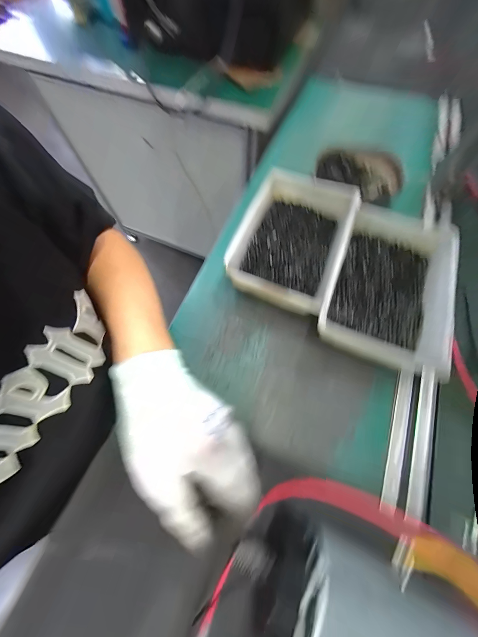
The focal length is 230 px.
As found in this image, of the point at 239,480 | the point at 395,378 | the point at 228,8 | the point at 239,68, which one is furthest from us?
the point at 239,68

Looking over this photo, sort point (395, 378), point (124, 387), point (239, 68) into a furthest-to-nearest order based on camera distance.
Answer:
1. point (239, 68)
2. point (395, 378)
3. point (124, 387)

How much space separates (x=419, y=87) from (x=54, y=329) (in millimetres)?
1151

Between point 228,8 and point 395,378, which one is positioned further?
point 228,8

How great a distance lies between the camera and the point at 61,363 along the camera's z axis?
208mm

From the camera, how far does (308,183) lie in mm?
352

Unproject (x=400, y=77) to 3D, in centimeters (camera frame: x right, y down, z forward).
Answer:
(47.8, -71.4, 67.0)

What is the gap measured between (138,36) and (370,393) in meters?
0.918

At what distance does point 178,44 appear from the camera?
54.8 cm

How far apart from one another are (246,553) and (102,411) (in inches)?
8.08

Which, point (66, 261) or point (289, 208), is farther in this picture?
point (289, 208)

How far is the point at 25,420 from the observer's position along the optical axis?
202 mm

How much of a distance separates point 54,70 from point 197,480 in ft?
3.303

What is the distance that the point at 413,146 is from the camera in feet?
1.767

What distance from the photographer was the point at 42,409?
0.685 ft

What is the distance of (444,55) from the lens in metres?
0.608

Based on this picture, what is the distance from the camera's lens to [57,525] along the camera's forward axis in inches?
8.66

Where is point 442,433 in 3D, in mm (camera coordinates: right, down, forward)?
(319, 180, 355)

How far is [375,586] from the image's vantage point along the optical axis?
16.5 centimetres

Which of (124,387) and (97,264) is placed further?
(97,264)

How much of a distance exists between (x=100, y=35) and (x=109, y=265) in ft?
2.756

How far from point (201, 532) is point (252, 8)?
0.796m

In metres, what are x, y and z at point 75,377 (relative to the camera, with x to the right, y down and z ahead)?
(-0.159, 0.058, 0.220)
